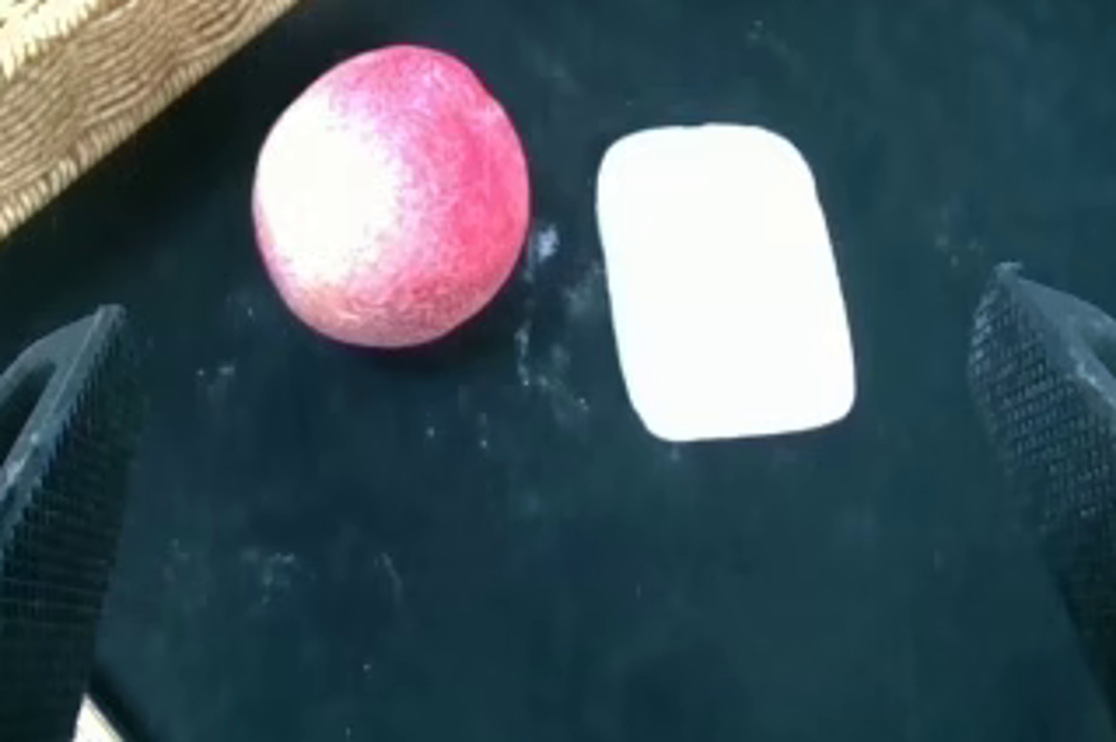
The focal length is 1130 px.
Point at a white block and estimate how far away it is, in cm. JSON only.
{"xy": [732, 323], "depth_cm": 30.4}
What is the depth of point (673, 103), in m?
0.34
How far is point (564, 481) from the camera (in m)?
0.30
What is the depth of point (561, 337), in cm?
31.4
